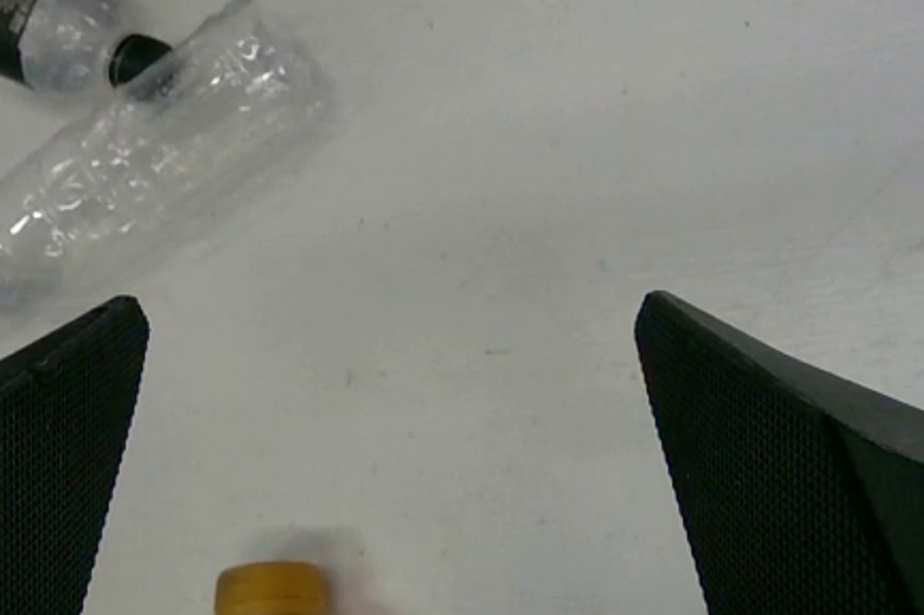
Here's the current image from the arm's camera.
From the wrist camera's view, which side of the orange bottle @ (269,605) faces toward the gripper: left or right?
=> right
If the orange bottle @ (269,605) slid sideways at a constant speed, which way, right or left, would get it out of the photo later?
=> right
